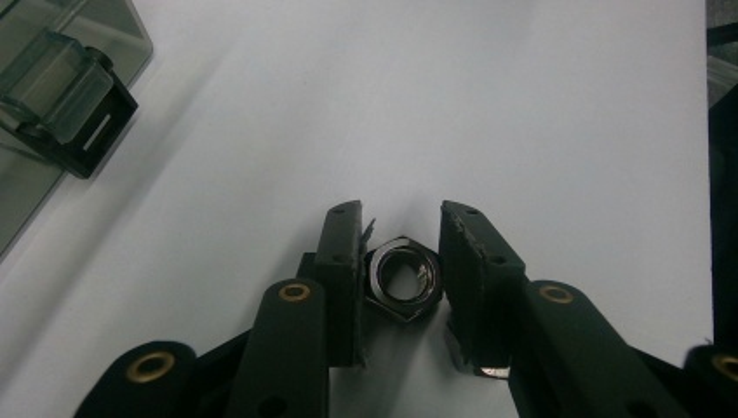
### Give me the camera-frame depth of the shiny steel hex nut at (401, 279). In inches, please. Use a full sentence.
In camera coordinates, the shiny steel hex nut at (401, 279) has a depth of 3.9 inches.

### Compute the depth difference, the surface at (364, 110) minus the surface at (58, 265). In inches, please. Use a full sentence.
The extra depth of the surface at (364, 110) over the surface at (58, 265) is 1.3 inches.

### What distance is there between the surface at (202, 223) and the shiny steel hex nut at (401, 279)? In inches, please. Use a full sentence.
Measured point to point, the surface at (202, 223) and the shiny steel hex nut at (401, 279) are 2.4 inches apart.

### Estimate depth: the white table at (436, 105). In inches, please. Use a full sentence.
The white table at (436, 105) sits 5.4 inches from the camera.

